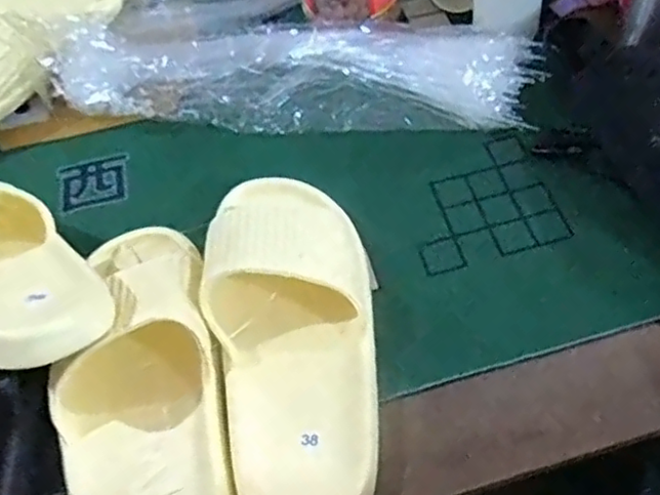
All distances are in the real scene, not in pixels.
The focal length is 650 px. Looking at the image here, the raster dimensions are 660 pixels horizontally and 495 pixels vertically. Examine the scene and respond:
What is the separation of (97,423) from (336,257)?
0.585 ft

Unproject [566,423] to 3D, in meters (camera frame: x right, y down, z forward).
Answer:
(0.151, 0.113, 0.397)

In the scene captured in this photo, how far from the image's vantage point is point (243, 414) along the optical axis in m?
0.410

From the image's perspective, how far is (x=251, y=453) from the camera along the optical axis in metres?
0.393

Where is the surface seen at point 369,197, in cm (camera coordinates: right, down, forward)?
(3.4, -4.0, 53.2)

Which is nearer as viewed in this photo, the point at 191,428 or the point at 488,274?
the point at 191,428

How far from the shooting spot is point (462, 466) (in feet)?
1.275

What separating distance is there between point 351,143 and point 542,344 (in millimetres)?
244

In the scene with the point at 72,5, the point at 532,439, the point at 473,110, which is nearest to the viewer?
the point at 532,439

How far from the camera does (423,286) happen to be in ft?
1.532

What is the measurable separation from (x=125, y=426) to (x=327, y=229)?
0.591 ft

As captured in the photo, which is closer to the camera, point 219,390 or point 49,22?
point 219,390

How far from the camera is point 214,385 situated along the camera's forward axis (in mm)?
419

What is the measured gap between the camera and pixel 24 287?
1.361ft

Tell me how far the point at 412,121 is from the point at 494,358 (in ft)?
0.762

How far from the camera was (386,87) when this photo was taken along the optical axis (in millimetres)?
569

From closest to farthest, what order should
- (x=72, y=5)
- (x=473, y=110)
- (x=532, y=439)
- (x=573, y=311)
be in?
1. (x=532, y=439)
2. (x=573, y=311)
3. (x=473, y=110)
4. (x=72, y=5)

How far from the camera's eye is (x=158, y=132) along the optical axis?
59.8 centimetres

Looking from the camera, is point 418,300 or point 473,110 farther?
point 473,110

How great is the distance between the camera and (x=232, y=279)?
42.6 cm

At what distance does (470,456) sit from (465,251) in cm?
15.6

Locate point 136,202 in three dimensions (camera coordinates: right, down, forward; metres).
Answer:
(-0.154, -0.036, 0.563)

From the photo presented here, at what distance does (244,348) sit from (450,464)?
0.151 m
